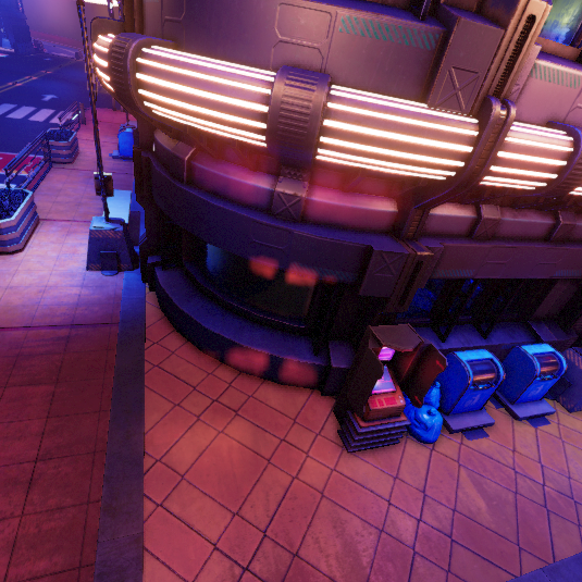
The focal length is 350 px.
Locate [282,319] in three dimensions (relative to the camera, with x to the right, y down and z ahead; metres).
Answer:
(-0.17, 0.55, 6.42)

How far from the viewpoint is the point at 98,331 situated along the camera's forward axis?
6.64 meters

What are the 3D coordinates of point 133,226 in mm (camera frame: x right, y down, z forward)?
(-4841, -1924, 10602)

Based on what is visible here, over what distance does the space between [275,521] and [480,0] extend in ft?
21.3

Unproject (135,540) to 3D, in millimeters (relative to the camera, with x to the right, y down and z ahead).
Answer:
(-1842, 2950, 3864)

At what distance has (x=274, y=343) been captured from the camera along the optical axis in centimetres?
626

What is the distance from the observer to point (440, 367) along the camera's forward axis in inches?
195

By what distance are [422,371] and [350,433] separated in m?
1.45

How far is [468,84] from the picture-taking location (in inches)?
153

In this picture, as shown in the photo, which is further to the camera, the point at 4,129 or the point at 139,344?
the point at 4,129

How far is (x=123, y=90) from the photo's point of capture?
452 cm

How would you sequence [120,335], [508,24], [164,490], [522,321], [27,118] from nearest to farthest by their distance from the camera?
1. [508,24]
2. [164,490]
3. [120,335]
4. [522,321]
5. [27,118]

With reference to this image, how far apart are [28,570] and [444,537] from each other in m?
5.06

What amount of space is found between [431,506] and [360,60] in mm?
5822

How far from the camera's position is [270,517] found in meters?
4.40

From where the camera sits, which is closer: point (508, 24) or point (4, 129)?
point (508, 24)

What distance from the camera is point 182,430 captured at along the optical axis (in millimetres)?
5205

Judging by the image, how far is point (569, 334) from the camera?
871cm

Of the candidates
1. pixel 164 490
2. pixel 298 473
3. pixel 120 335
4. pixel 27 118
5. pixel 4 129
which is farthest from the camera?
pixel 27 118

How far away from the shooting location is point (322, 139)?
3.87m

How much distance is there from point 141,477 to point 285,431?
221 cm

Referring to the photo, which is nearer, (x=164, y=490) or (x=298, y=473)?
(x=164, y=490)

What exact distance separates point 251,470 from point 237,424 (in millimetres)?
798
